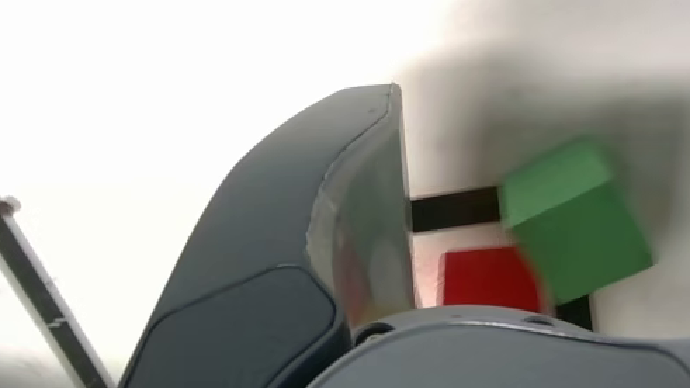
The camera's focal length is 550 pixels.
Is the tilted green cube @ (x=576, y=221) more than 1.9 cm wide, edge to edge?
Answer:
Yes.
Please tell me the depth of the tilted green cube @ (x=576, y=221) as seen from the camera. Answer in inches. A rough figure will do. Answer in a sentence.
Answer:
The tilted green cube @ (x=576, y=221) is at a depth of 7 in.
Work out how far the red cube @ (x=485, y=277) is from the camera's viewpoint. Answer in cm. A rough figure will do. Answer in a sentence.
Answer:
The estimated depth of the red cube @ (x=485, y=277) from the camera is 23 cm.
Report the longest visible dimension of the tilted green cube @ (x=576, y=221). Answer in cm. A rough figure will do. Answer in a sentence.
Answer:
The estimated length of the tilted green cube @ (x=576, y=221) is 5 cm.
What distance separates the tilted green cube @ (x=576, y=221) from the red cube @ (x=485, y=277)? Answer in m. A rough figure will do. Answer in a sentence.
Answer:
A string stretched from the tilted green cube @ (x=576, y=221) to the red cube @ (x=485, y=277) would measure 0.06 m.
